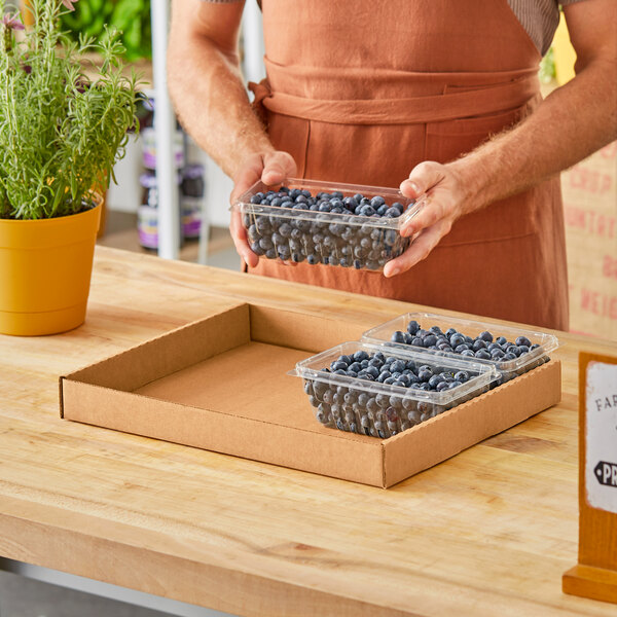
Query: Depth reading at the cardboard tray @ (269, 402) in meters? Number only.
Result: 1.81
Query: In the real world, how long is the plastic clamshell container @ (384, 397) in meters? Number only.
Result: 0.19
